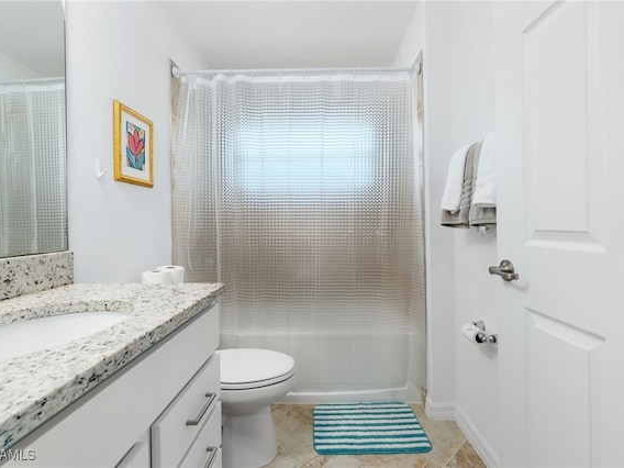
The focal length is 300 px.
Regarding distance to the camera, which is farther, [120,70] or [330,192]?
[330,192]

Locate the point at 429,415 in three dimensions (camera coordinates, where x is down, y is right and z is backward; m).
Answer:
(1.02, 0.65, -1.65)

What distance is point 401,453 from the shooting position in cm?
140

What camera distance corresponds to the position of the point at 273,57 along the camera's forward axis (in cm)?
216

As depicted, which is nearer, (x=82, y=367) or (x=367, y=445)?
(x=82, y=367)

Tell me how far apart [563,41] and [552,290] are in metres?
0.61

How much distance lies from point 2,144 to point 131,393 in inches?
34.3

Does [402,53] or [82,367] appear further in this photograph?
[402,53]

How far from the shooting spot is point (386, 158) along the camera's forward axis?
1716mm

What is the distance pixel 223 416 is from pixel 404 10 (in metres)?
2.38

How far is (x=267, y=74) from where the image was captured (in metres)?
1.77

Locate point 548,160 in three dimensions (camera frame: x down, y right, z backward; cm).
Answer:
(-19, 61, -77)

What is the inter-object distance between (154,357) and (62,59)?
1130mm

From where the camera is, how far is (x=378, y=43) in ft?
6.63

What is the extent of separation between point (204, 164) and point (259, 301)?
88cm

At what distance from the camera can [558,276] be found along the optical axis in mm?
744

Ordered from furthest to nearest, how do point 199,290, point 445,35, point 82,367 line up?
point 445,35 > point 199,290 > point 82,367

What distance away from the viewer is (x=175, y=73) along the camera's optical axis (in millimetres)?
1757

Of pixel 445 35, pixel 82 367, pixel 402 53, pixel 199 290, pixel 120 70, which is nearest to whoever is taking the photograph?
pixel 82 367

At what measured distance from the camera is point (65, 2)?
41.6 inches

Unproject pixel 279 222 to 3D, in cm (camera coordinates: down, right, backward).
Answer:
(-7, -19, -173)

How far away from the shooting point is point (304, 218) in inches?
68.1

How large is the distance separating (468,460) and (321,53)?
2545mm
